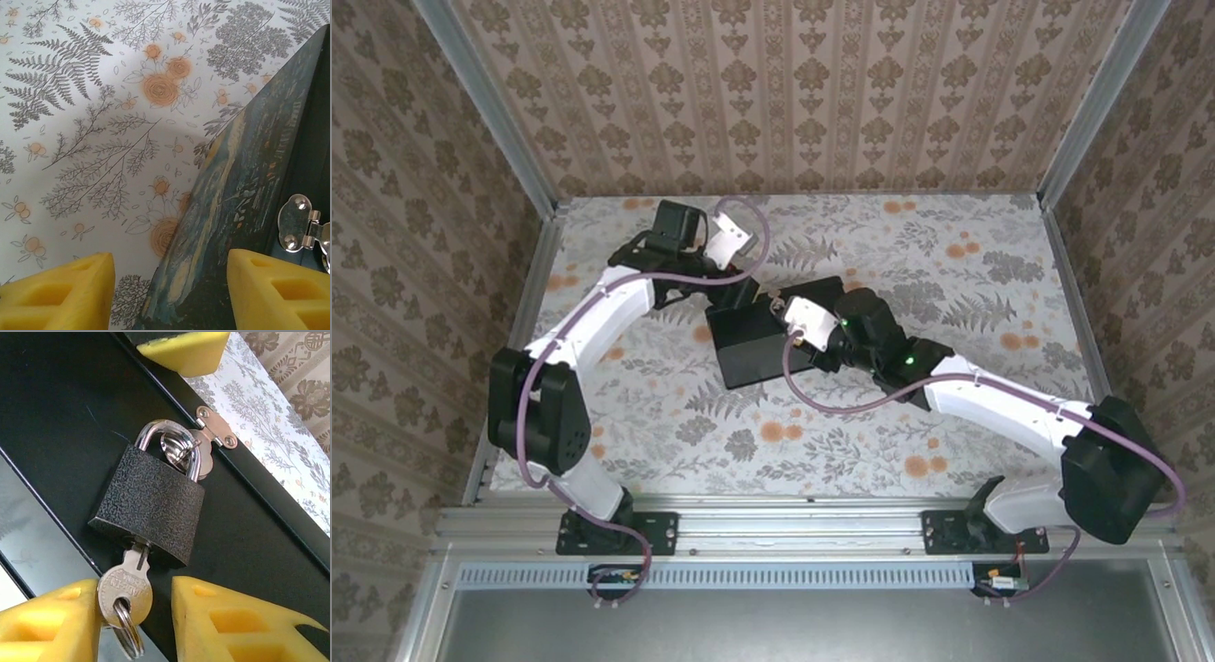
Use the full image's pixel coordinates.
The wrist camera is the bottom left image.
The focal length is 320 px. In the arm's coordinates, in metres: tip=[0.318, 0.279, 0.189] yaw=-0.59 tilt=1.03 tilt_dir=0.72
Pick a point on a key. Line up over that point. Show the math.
Key: pixel (125, 594)
Spot straight below the gripper: (136, 592)
Gap right in the image ~ -0.007 m
Gap up in the image ~ -0.002 m
Image right, in the arm's axes = (cos(yaw), sin(yaw)) = (cos(-0.59), sin(-0.59)) = (0.831, -0.556)
Image up, in the arm's axes = (-sin(yaw), cos(yaw)) = (0.556, 0.831)
Move = gap right * image right + gap up * image up = -0.007 * (0.831, -0.556) + (-0.002) * (0.556, 0.831) = (-0.007, 0.002) m
New position = tip + move = (0.318, 0.279) + (-0.007, 0.002) = (0.311, 0.281) m
Distance to move = sqrt((-0.007)**2 + 0.002**2) = 0.007 m
Already lined up (within 0.02 m)? 0.007 < 0.02, so yes
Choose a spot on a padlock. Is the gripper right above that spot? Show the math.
Padlock: pixel (151, 504)
Spot straight below the gripper: (136, 592)
Gap right in the image ~ 0.000 m
Gap up in the image ~ 0.023 m
Image right, in the arm's axes = (cos(yaw), sin(yaw)) = (cos(-0.59), sin(-0.59)) = (0.831, -0.556)
Image up, in the arm's axes = (-sin(yaw), cos(yaw)) = (0.556, 0.831)
Move = gap right * image right + gap up * image up = 0.000 * (0.831, -0.556) + 0.023 * (0.556, 0.831) = (0.013, 0.019) m
New position = tip + move = (0.318, 0.279) + (0.013, 0.019) = (0.331, 0.298) m
Distance to move = sqrt(0.013**2 + 0.019**2) = 0.023 m
Lined up (within 0.02 m)? 0.023 >= 0.02, so no
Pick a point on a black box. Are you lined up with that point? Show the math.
Black box: pixel (17, 384)
Spot straight below the gripper: (136, 592)
Gap right in the image ~ -0.045 m
Gap up in the image ~ 0.062 m
Image right, in the arm's axes = (cos(yaw), sin(yaw)) = (cos(-0.59), sin(-0.59)) = (0.831, -0.556)
Image up, in the arm's axes = (-sin(yaw), cos(yaw)) = (0.556, 0.831)
Move = gap right * image right + gap up * image up = -0.045 * (0.831, -0.556) + 0.062 * (0.556, 0.831) = (-0.003, 0.077) m
New position = tip + move = (0.318, 0.279) + (-0.003, 0.077) = (0.315, 0.356) m
Distance to move = sqrt((-0.003)**2 + 0.077**2) = 0.077 m
Lined up (within 0.02 m)? 0.077 >= 0.02, so no
